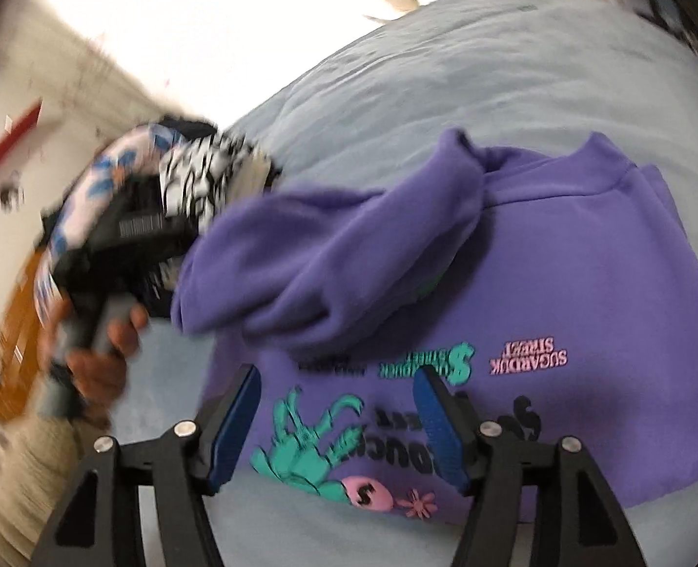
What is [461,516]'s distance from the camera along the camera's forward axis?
12.8cm

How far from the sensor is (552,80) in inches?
10.14

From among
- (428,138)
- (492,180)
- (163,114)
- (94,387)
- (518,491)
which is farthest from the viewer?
(163,114)

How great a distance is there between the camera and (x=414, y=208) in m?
0.160

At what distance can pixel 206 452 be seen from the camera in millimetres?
63

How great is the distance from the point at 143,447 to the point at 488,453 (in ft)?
0.309

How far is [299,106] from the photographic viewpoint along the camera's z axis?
69.4 cm

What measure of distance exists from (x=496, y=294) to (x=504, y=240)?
0.140ft

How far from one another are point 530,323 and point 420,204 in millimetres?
102

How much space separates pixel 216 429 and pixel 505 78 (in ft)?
1.582

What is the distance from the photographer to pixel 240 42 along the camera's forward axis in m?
0.808

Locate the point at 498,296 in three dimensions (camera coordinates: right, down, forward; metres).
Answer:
(0.101, 0.008, 0.184)

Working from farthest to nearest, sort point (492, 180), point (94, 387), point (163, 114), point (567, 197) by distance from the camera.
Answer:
point (163, 114), point (492, 180), point (567, 197), point (94, 387)

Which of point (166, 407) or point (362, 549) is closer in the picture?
point (362, 549)

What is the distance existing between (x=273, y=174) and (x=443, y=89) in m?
0.360

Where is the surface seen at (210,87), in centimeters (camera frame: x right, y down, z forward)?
(-57.0, -83.2, 96.4)

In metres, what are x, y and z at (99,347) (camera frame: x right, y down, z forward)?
(-0.183, 0.046, 0.160)

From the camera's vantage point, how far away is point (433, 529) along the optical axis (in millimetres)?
141

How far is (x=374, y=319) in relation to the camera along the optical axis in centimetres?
19.5

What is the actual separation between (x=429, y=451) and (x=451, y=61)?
553 millimetres

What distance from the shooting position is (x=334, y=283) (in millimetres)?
161

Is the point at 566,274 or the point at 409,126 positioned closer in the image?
the point at 566,274

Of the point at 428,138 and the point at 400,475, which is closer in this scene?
the point at 400,475
